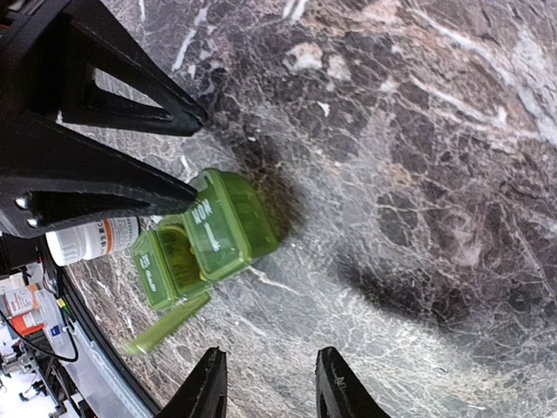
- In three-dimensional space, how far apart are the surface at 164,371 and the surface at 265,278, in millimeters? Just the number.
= 165
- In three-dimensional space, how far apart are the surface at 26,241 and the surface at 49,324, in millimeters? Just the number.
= 192
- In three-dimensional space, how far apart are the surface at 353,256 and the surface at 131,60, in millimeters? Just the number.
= 114
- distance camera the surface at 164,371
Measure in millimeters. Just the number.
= 223
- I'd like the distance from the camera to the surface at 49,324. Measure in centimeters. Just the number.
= 43.1
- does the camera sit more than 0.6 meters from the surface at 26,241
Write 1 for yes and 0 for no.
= 0
